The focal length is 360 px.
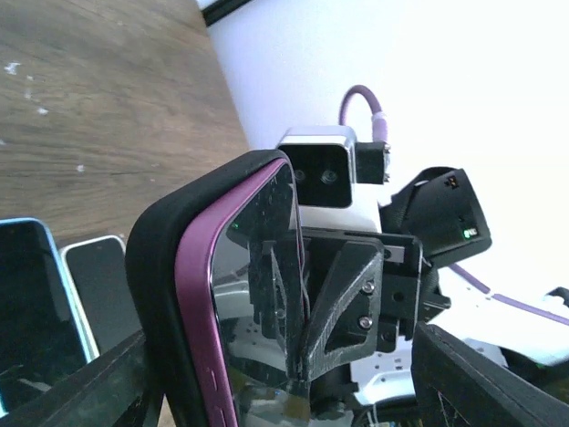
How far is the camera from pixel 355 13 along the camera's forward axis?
75.8 centimetres

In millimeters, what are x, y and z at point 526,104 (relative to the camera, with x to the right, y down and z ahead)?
(460, -207, 670)

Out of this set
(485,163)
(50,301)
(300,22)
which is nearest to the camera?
(50,301)

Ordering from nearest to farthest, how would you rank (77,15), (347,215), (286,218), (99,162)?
(286,218)
(347,215)
(99,162)
(77,15)

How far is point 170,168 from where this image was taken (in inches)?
20.86

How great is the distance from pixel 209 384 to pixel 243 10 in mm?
922

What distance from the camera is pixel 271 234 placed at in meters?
0.11

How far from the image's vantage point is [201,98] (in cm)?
68.5

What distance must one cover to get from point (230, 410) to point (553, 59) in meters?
0.83

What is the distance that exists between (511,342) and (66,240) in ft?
1.53

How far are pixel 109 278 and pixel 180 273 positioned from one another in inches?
13.24

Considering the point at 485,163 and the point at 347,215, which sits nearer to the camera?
the point at 347,215

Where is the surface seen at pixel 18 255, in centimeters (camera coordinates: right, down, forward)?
(-21.9, 3.5, 29.3)

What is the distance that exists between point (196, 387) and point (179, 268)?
29 millimetres

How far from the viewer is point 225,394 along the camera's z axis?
0.08 meters

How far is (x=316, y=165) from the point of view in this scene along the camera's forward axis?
0.20m

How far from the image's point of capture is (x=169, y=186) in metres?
0.51

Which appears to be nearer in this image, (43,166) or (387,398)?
(43,166)

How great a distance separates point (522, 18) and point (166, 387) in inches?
33.23

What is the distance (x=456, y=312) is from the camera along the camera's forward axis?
34.3 cm

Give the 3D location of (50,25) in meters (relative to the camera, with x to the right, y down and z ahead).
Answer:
(-0.272, -0.219, 0.415)

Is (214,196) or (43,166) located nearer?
(214,196)

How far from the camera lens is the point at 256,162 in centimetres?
10.8
